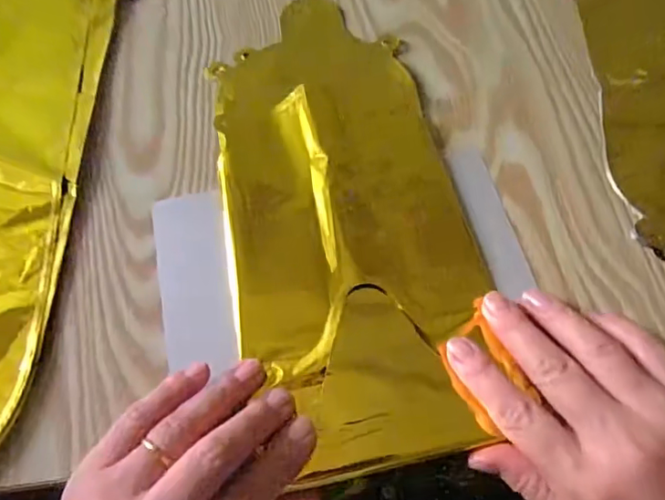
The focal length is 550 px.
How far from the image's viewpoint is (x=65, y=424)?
25.1cm

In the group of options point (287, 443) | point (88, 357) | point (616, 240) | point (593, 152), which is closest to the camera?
point (287, 443)

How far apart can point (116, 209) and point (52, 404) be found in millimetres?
110

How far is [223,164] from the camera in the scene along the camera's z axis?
1.031 feet

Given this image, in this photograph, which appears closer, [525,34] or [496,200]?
[496,200]

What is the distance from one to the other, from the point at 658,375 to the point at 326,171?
189mm

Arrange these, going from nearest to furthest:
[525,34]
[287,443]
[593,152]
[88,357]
[287,443] < [88,357] < [593,152] < [525,34]

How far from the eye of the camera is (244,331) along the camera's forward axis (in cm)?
27.3

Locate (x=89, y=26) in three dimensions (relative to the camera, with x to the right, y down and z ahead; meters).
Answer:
(-0.163, -0.150, 0.372)

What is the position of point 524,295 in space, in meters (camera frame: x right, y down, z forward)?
(0.098, 0.023, 0.278)

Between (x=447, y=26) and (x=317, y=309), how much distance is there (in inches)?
9.09

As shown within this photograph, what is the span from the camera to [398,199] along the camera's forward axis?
309 mm

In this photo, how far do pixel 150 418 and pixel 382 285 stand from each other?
129 millimetres

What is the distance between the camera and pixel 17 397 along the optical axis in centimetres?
25.4

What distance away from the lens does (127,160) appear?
32.4 centimetres

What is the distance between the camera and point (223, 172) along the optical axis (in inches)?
12.30

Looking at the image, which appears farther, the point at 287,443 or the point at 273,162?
the point at 273,162

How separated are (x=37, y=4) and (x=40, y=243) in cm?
18.6

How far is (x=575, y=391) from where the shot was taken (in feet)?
0.757

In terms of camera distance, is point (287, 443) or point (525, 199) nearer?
point (287, 443)

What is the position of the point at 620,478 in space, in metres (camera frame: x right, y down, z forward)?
(0.113, 0.090, 0.212)

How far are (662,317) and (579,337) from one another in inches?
2.53

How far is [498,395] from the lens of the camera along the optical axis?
24.4cm
